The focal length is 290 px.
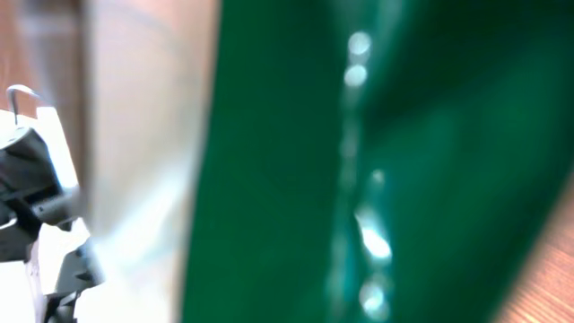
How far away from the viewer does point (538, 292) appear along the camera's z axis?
0.256 metres

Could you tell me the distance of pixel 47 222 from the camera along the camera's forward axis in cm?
34.3

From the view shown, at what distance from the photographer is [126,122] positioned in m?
0.221

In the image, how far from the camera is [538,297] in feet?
0.838

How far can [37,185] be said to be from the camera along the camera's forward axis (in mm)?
323

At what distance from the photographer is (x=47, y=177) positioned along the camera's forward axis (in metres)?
0.323

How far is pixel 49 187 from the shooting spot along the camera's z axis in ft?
1.075

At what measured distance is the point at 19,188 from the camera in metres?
0.319

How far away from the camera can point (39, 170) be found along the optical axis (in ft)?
1.043

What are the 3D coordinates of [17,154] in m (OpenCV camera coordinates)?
(-0.282, -0.006, 0.304)
